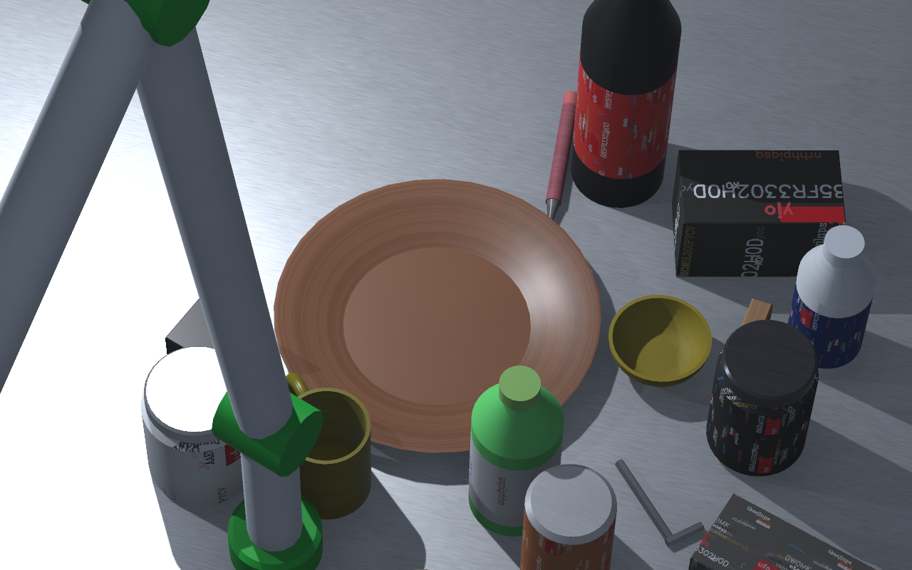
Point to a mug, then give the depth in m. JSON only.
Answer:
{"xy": [335, 452], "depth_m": 2.320}

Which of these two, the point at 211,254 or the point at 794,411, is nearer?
the point at 211,254

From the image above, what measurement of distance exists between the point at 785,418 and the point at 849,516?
109 millimetres

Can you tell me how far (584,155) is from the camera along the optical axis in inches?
95.36

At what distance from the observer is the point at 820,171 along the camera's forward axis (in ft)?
7.831

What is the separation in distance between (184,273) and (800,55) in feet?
1.817

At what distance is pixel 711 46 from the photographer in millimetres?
2551

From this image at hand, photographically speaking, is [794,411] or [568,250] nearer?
[794,411]

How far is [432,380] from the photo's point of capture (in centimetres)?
235.8

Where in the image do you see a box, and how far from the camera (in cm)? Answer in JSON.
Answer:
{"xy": [753, 210], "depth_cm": 236.5}

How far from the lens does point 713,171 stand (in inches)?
93.91

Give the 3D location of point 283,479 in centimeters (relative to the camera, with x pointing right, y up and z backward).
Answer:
(-12.2, -13.8, -215.5)

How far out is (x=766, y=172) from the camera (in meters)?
2.385

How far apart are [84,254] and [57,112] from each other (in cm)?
83.8

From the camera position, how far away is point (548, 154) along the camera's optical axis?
2.485m

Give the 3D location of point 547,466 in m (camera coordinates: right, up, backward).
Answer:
(0.067, -0.132, -2.216)

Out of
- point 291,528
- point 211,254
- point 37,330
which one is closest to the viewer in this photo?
point 211,254

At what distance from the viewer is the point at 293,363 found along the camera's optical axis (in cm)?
234.4

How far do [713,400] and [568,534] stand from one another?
19.7 centimetres
